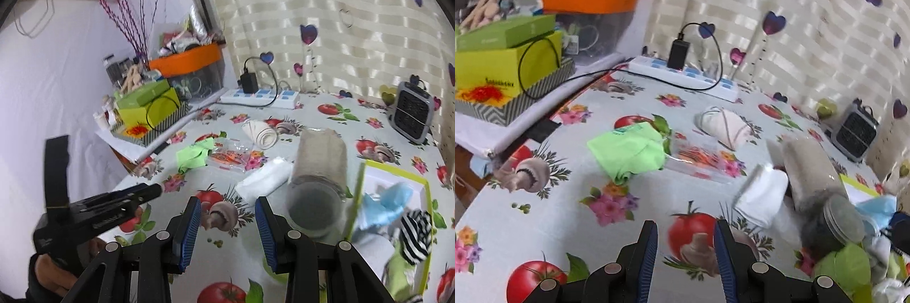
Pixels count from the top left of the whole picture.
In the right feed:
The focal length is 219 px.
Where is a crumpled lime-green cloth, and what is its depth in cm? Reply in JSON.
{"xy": [627, 152], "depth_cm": 25.7}
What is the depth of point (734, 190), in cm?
27.4
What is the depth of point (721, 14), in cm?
43.5
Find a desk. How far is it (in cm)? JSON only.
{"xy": [627, 209], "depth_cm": 21.6}
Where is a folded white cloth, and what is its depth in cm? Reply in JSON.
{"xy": [762, 195], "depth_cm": 25.3}
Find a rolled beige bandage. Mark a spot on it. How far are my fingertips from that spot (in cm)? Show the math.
Where the fingertips would meet: at (683, 226), depth ≈ 13.1 cm
Rolled beige bandage: at (725, 124), depth ≈ 30.6 cm
Ahead = object depth - fingertip depth = 30.6 - 13.1 = 17.5 cm
Right of the fingertips ≈ 6.0 cm
Down from the fingertips ≈ -10.0 cm
Straight-line distance = √(ahead² + right² + down²) = √(17.5² + 6.0² + (-10.0)²) = 21.0 cm
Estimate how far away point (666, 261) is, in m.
0.19
